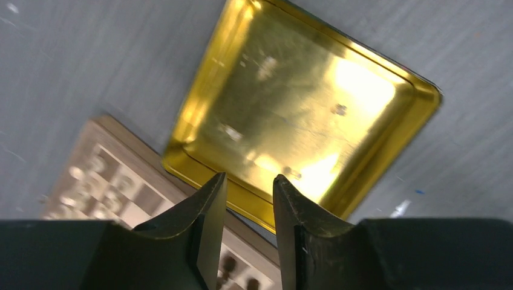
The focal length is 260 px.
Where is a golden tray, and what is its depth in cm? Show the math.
Pixel: (305, 109)
Endpoints: (198, 71), (381, 174)
Size in pixels = sqrt((381 - 198)^2 + (174 - 71)^2) = 210 px
Physical size ≈ 19.1 cm
Depth = focal length * physical size / size in pixels = 260 * 19.1 / 210 = 23.6 cm
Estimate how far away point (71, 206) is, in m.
0.310
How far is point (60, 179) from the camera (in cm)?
30.3
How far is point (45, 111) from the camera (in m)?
0.310
